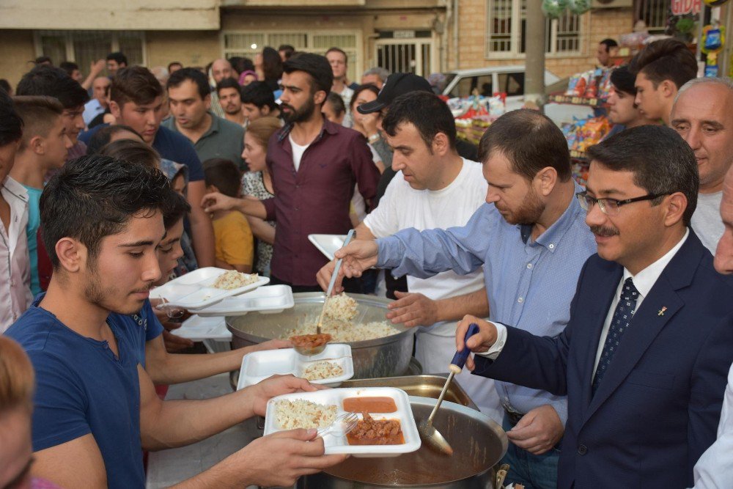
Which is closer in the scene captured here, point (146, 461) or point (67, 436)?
point (67, 436)

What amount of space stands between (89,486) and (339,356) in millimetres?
989

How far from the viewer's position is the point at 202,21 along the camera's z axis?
56.0ft

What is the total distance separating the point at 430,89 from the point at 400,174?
109cm

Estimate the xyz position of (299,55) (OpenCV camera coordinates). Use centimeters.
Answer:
(-44, -124, 419)

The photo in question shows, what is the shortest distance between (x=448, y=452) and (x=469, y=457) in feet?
0.21

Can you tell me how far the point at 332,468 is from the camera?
5.90 feet

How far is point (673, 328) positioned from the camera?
1.66 meters

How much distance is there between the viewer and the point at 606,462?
5.81ft

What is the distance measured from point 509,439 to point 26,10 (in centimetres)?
1849

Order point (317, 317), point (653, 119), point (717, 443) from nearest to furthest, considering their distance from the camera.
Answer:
point (717, 443)
point (317, 317)
point (653, 119)

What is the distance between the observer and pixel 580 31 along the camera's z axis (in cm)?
1797

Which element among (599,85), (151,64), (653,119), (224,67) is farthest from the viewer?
(151,64)

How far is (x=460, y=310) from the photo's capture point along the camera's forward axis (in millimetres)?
2754

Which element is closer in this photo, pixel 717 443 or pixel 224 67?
pixel 717 443

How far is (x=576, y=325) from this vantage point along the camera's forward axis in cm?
196

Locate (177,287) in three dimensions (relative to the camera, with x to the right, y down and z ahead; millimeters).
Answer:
(-880, 201, 2959)

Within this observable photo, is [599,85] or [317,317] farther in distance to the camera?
[599,85]

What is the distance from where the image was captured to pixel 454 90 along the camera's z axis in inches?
500

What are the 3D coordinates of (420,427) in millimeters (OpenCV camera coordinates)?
(165, 560, 1949)

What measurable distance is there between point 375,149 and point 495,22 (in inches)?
575

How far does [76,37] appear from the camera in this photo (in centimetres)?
1750

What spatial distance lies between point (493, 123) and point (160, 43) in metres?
17.2
